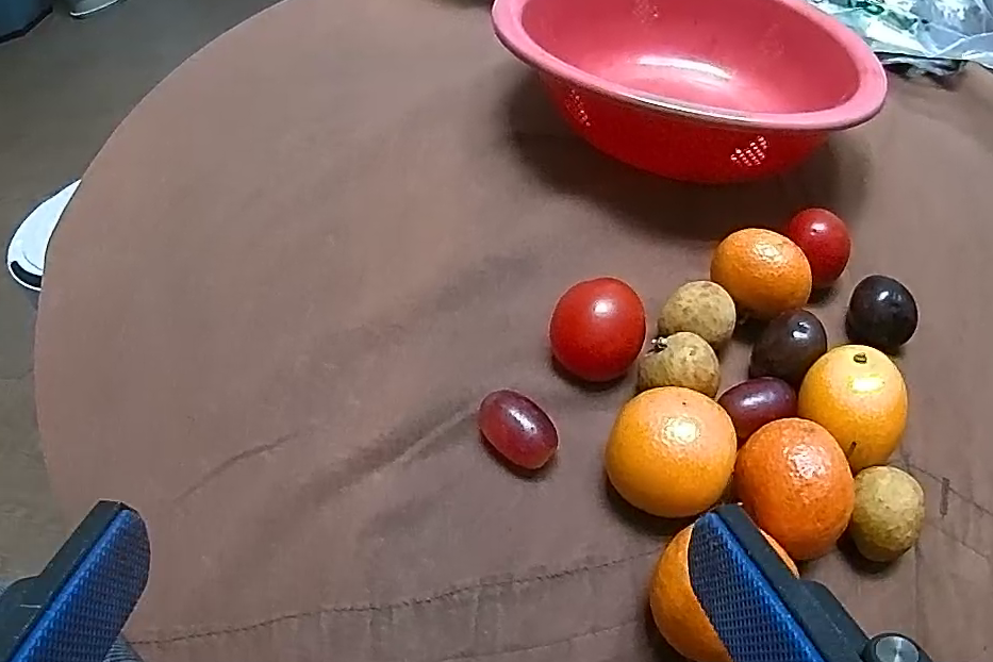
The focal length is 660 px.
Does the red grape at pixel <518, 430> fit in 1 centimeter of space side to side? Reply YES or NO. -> NO
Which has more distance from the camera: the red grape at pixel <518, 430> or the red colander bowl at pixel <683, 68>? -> red colander bowl
